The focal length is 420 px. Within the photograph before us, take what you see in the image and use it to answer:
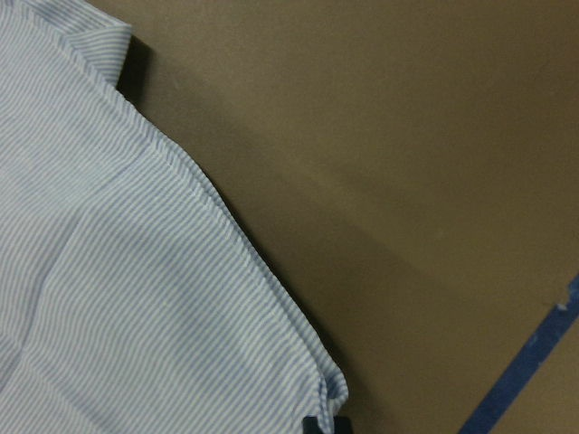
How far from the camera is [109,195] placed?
19.0 cm

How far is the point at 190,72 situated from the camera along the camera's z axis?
204 millimetres

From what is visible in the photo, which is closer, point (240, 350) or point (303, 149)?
point (240, 350)

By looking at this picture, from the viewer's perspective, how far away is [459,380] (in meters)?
0.180

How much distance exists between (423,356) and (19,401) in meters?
0.190

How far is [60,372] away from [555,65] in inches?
10.16

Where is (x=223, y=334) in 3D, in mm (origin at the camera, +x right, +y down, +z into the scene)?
(-28, 50, 175)

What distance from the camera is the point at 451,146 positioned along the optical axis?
0.601 feet

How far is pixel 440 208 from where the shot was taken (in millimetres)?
183

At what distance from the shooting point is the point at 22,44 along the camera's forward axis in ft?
0.696

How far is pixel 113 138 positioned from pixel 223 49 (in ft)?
0.223

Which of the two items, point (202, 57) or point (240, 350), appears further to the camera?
point (202, 57)

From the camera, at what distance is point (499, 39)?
0.595ft

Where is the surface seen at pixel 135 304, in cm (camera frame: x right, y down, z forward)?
(-6.7, 3.9, 18.2)

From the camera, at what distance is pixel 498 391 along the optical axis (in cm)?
17.7

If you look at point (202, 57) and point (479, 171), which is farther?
point (202, 57)

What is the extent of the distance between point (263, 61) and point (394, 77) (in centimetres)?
6.1

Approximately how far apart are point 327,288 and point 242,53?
0.386 feet

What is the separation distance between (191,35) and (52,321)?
0.150 m

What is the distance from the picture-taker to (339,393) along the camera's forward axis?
0.159 metres

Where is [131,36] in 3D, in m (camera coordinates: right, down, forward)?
(-0.080, -0.090, 0.210)
